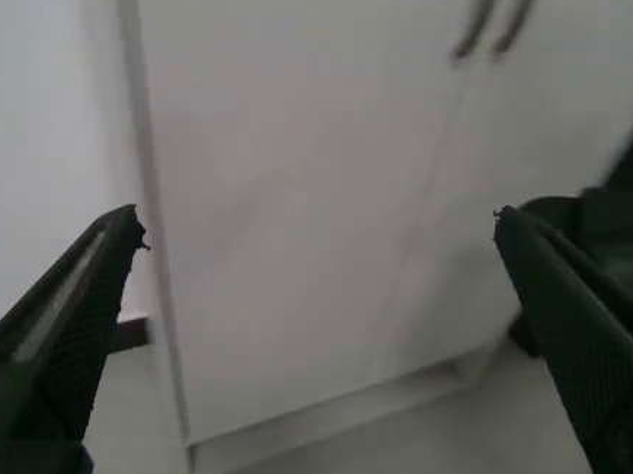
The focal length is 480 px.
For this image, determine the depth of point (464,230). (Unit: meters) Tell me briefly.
The camera is 0.398 m from point (464,230).

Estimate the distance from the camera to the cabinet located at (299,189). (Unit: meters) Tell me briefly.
About 0.285 m.

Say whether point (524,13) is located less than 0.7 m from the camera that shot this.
yes

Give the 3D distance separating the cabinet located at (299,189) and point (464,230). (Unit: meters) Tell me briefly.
Best guess: 0.175 m.

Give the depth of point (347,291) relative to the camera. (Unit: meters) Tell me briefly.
It's roughly 0.373 m from the lens.

